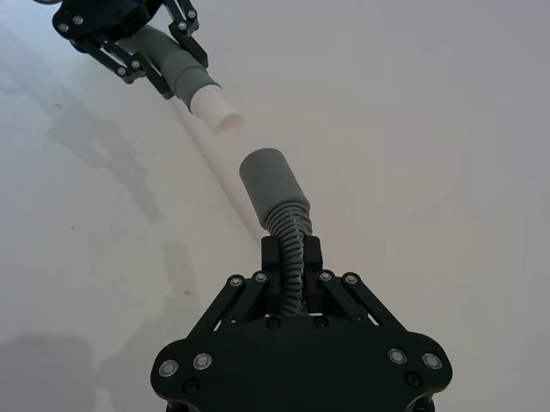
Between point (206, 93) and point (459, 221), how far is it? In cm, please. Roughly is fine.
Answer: Looks like 36 centimeters.
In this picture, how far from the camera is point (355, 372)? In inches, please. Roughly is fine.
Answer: Estimated at 4 inches.
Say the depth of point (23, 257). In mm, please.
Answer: 260 millimeters.
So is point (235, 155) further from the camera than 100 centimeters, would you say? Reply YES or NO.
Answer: NO.
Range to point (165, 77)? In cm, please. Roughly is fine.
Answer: I'd say 22 centimeters.
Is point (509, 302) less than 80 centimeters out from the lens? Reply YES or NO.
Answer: YES.
